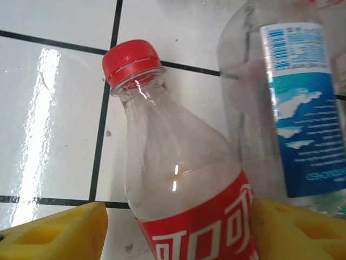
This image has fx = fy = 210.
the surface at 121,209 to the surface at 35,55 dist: 11.3 cm
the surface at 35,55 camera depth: 13.5 cm
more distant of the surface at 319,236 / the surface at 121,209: the surface at 121,209
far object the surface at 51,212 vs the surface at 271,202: the surface at 51,212
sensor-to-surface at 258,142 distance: 13.0 cm
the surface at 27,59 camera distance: 13.4 cm
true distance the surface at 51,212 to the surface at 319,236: 13.7 cm
